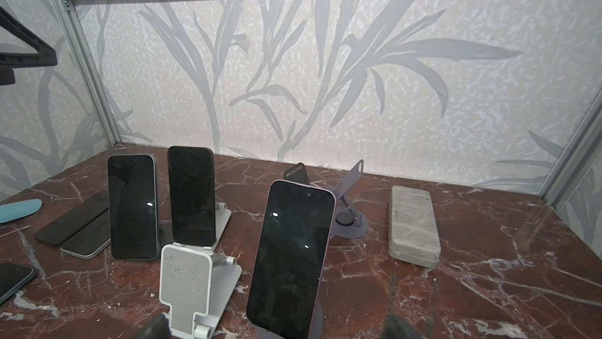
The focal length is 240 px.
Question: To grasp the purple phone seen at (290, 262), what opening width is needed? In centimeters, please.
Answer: 6.9 cm.

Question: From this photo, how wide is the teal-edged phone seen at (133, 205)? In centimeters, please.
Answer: 7.3 cm.

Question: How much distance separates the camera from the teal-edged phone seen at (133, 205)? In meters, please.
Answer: 0.357 m.

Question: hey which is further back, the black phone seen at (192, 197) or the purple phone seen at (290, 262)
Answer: The black phone.

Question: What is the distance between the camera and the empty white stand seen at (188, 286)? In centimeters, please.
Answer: 27.0 cm.

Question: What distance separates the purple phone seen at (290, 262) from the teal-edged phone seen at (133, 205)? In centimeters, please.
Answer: 25.8 cm.

